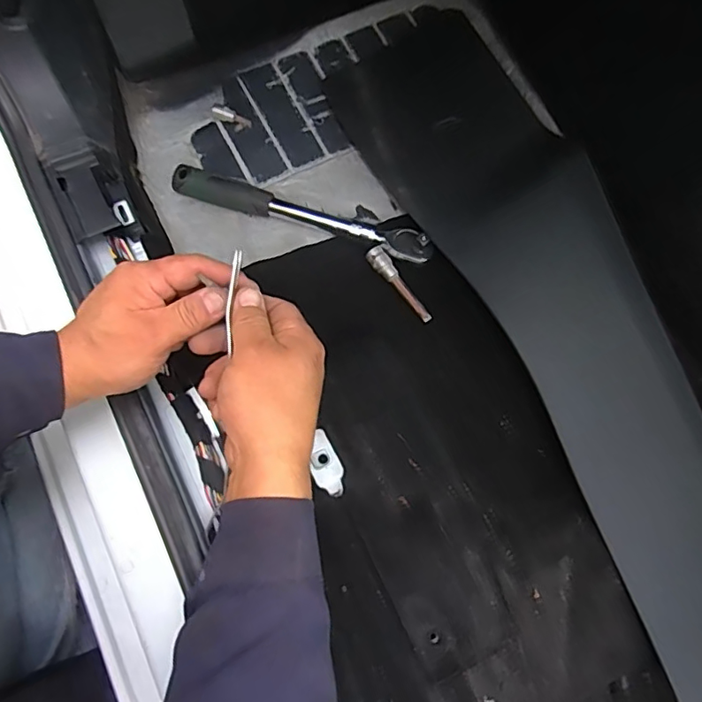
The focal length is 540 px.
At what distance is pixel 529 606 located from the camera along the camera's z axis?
17.97 inches

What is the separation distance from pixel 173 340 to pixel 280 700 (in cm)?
23.0

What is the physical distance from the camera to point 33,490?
1.644ft

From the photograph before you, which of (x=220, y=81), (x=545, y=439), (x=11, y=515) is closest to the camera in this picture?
(x=11, y=515)

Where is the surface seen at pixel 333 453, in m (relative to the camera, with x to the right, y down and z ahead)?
(-0.015, 0.091, 0.480)

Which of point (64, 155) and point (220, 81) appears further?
point (220, 81)

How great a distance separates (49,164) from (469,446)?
48.5cm

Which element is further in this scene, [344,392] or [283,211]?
[283,211]

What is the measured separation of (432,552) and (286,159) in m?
0.472

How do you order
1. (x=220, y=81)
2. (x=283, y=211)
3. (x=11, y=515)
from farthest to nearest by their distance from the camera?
1. (x=220, y=81)
2. (x=283, y=211)
3. (x=11, y=515)

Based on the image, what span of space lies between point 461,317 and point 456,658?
326 mm

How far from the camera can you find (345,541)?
45.6 cm

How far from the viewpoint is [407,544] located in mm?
462

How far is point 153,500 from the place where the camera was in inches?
15.91

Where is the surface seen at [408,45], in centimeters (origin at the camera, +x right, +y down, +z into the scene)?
(7.5, -40.0, 70.5)

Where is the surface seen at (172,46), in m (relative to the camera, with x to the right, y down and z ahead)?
(-0.225, -0.385, 0.681)

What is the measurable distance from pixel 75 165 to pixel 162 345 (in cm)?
24.7

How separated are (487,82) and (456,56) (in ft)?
0.190

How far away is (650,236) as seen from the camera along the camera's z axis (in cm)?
63.1

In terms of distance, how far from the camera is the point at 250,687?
29.4 centimetres

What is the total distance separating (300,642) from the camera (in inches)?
12.27

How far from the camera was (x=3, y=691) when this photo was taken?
43.5cm
